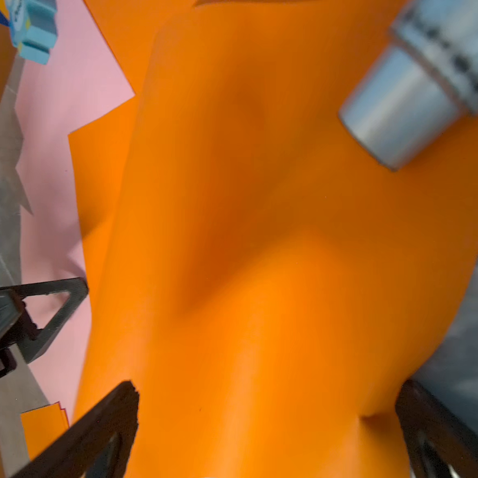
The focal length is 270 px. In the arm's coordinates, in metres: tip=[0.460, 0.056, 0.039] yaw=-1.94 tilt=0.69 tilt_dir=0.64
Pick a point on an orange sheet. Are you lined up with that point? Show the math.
Orange sheet: at (278, 287)
Spot straight below the gripper: (305, 361)
Offset right in the picture ≈ -0.012 m
Offset up in the picture ≈ 0.029 m
Picture right, in the arm's axes = (cos(yaw), sin(yaw)) = (cos(-1.94), sin(-1.94)) = (-0.361, -0.933)
Picture up, in the arm's axes = (-sin(yaw), cos(yaw)) = (0.933, -0.361)
Move = offset right × picture right + offset up × picture up = -0.012 × (-0.361, -0.933) + 0.029 × (0.933, -0.361) = (0.031, 0.001) m
Goal = tip + move = (0.460, 0.056) + (0.031, 0.001) = (0.491, 0.057) m
Distance to move = √(0.031² + 0.001²) = 0.031 m
Lined up (within 0.02 m)? 0.031 ≥ 0.02, so no
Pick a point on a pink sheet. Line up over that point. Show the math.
Pink sheet: at (70, 90)
Spot straight below the gripper: (305, 361)
Offset right in the picture ≈ -0.219 m
Offset up in the picture ≈ 0.148 m
Picture right, in the arm's axes = (cos(yaw), sin(yaw)) = (cos(-1.94), sin(-1.94)) = (-0.361, -0.933)
Picture up, in the arm's axes = (-sin(yaw), cos(yaw)) = (0.933, -0.361)
Move = offset right × picture right + offset up × picture up = -0.219 × (-0.361, -0.933) + 0.148 × (0.933, -0.361) = (0.217, 0.151) m
Goal = tip + move = (0.460, 0.056) + (0.217, 0.151) = (0.677, 0.207) m
Distance to move = √(0.217² + 0.151²) = 0.264 m
Already lined up (within 0.02 m)? 0.264 ≥ 0.02, so no
